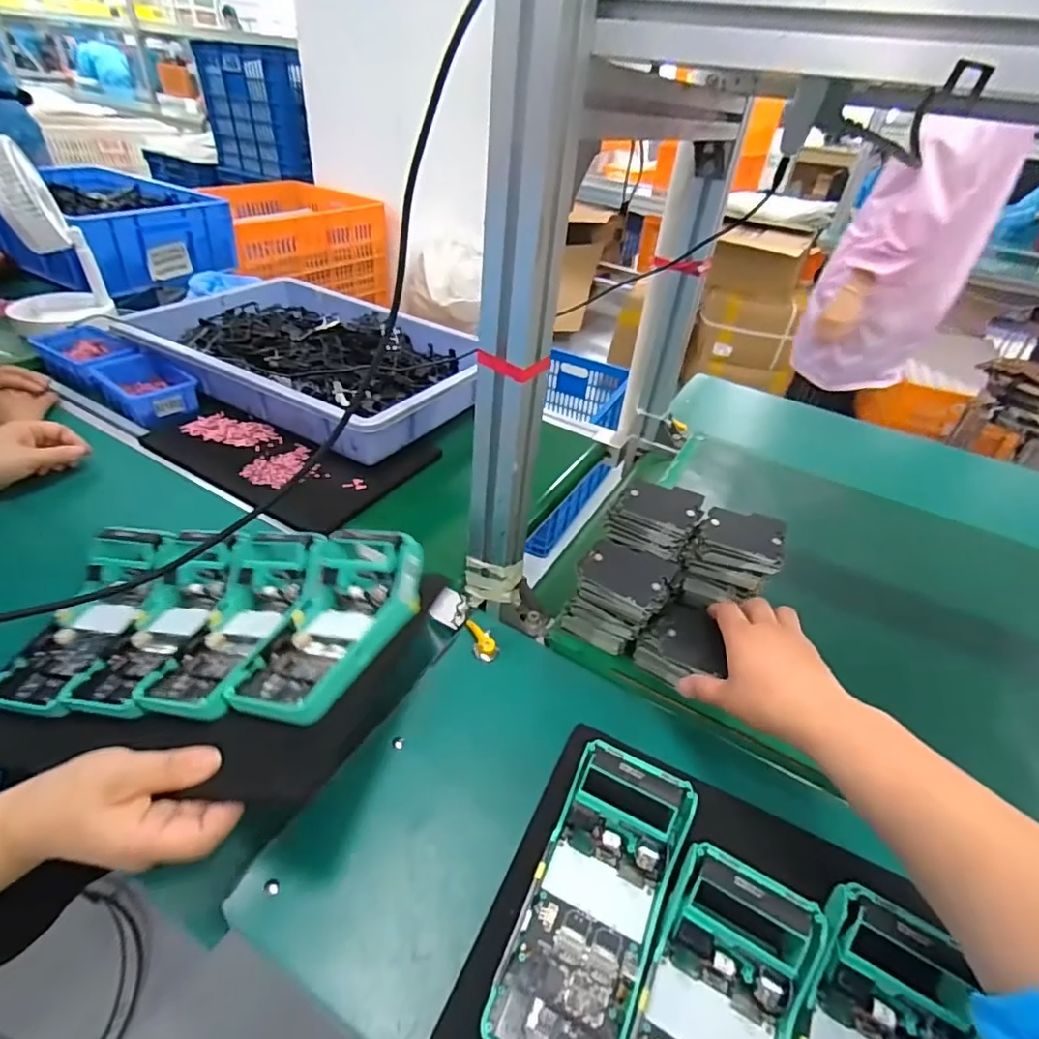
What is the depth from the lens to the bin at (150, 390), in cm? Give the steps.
Edges: (92, 382), (197, 382)
Real size parallel to the image plane ~ 16.5 cm
Size in the image = 197 - 92 = 105 px
Focal length ~ 560 px
Depth = focal length * real size / size in the image = 560 * 16.5 / 105 = 88.0 cm
